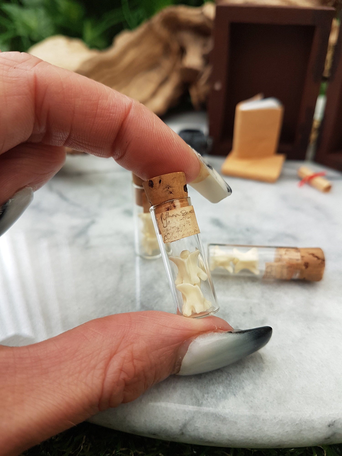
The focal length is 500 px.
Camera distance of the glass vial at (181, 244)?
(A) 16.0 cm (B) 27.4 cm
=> (A) 16.0 cm
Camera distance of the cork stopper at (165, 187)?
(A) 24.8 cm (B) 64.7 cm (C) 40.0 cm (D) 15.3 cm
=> (D) 15.3 cm
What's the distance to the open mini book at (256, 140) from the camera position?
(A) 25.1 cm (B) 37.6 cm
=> (A) 25.1 cm
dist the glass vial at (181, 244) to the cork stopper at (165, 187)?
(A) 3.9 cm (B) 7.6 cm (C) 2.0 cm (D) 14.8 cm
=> (C) 2.0 cm
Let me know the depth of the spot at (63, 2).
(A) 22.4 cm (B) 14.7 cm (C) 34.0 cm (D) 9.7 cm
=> (C) 34.0 cm
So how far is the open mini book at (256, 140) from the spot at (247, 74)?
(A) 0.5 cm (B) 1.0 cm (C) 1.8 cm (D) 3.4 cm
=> (D) 3.4 cm
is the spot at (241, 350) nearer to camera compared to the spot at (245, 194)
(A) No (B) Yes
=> (B) Yes
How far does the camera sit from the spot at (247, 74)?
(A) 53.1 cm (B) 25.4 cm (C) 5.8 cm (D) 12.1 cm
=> (B) 25.4 cm
